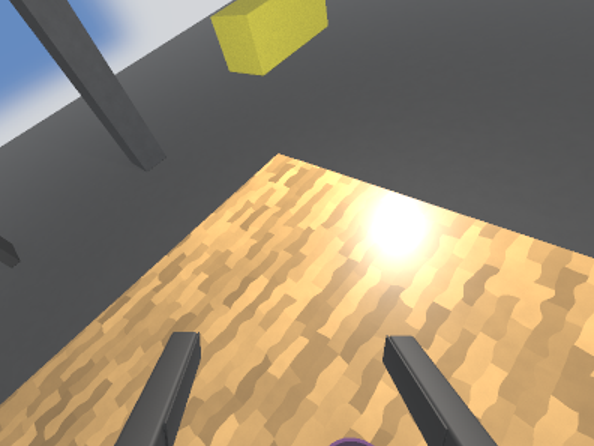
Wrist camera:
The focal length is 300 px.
Is pixel (380, 407) farther from the camera than pixel (461, 149), or is it the other way around?
pixel (461, 149)
Distance of pixel (333, 244) relative to pixel (320, 430)? Answer in metres. Just the number.
0.30
Range to pixel (407, 68)? Answer in metres. Just the number.
2.16
